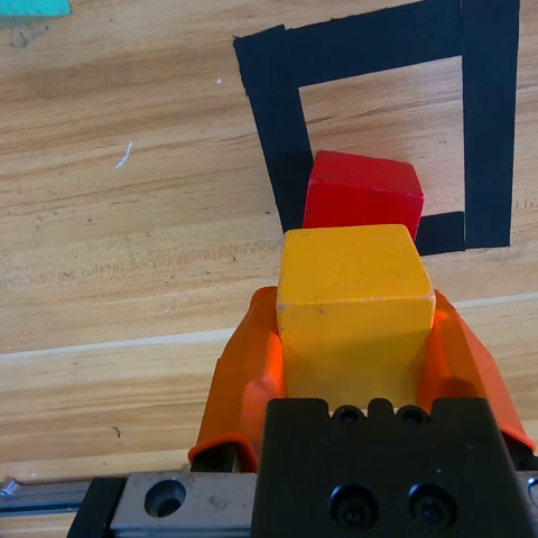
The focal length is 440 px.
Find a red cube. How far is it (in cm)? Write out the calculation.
Location: (354, 189)
Opposite edges: (309, 188), (423, 199)
Size in the image = √((423 − 309)² + (199 − 188)²) = 115 px
Actual size ≈ 3.9 cm
Depth = focal length × actual size / size in the image = 440 × 3.9 / 115 = 14.9 cm
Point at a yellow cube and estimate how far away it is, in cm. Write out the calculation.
Location: (356, 297)
Opposite edges: (278, 319), (433, 314)
Size in the image = √((433 − 278)² + (319 − 314)²) = 155 px
Actual size ≈ 4.1 cm
Depth = focal length × actual size / size in the image = 440 × 4.1 / 155 = 11.6 cm
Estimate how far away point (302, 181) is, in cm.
18.9
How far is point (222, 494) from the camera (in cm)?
7.7
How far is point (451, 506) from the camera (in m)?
0.065
